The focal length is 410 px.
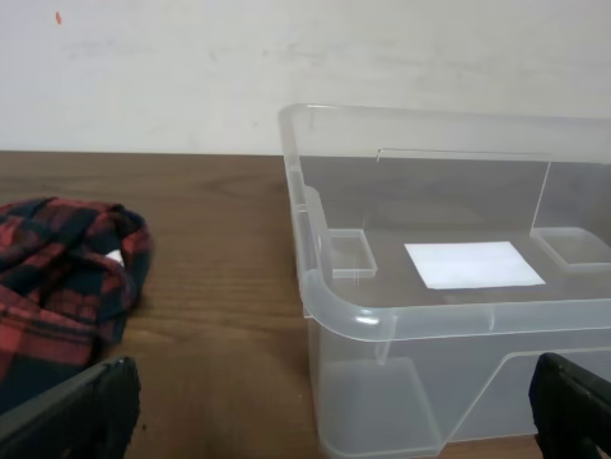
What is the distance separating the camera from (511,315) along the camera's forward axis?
18.2cm

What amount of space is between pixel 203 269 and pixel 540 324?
0.289 meters

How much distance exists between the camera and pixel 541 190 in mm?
449

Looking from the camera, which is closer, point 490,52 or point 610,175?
point 610,175

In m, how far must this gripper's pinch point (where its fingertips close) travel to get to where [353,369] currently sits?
0.104

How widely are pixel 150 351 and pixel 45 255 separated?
10.1cm

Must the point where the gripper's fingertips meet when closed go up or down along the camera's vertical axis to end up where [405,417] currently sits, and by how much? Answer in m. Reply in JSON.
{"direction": "down", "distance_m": 0.069}

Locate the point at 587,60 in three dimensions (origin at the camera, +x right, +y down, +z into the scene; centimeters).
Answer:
(41.7, -25.0, 58.5)

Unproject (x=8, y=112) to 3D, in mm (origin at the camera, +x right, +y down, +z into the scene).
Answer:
(-385, -151, 553)

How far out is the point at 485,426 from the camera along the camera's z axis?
0.816 feet

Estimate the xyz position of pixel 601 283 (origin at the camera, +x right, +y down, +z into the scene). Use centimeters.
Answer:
(29.0, 5.3, 38.7)

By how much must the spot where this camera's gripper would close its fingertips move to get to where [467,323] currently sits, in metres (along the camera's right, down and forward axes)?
(0.067, 0.007, 0.083)

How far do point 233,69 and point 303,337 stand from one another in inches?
15.01

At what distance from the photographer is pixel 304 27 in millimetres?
530

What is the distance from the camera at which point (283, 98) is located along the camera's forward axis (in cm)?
57.6

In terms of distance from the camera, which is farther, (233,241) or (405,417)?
(233,241)

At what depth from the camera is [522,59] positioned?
22.70 inches

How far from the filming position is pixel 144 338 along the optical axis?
317 mm

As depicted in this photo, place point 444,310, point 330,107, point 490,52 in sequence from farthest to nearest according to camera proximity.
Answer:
1. point 490,52
2. point 330,107
3. point 444,310

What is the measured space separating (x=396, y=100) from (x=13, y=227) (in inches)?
18.94

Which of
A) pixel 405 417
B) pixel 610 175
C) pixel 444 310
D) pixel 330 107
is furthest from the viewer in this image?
pixel 610 175

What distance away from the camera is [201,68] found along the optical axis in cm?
54.5

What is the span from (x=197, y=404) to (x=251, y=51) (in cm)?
43.6

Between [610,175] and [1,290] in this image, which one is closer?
[1,290]

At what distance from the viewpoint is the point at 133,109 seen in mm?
565

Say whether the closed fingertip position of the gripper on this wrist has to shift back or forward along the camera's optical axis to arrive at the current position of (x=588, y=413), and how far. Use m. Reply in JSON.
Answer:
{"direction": "back", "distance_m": 0.024}

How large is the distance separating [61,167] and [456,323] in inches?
21.32
